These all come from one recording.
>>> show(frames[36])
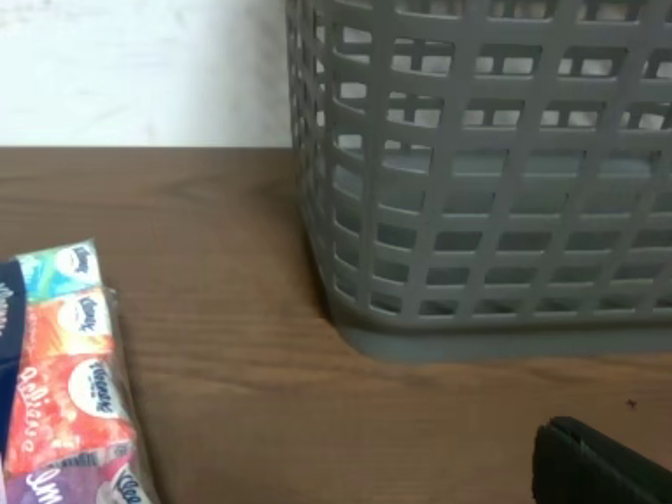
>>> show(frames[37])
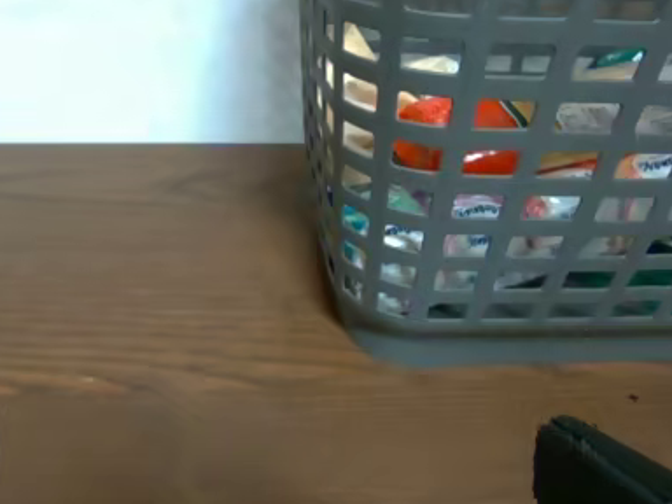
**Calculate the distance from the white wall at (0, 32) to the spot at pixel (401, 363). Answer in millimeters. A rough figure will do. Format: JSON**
{"answer_mm": 485}

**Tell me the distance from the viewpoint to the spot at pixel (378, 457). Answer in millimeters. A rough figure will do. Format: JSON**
{"answer_mm": 295}

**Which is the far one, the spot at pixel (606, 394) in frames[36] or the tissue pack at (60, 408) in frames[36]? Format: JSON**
{"answer": "spot at pixel (606, 394) in frames[36]"}

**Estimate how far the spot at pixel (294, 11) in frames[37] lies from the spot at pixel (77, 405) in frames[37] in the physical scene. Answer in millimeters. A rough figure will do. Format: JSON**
{"answer_mm": 419}

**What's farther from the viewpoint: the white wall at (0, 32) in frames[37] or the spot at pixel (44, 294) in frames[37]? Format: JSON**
{"answer": "white wall at (0, 32) in frames[37]"}

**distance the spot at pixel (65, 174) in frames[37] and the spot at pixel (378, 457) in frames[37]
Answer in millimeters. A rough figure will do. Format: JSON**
{"answer_mm": 402}

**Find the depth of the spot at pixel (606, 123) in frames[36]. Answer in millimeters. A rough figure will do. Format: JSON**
{"answer_mm": 257}

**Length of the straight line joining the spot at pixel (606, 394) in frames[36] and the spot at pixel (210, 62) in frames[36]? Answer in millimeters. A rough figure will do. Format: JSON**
{"answer_mm": 445}

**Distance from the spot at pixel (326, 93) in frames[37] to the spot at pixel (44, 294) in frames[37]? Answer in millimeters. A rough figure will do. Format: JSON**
{"answer_mm": 239}

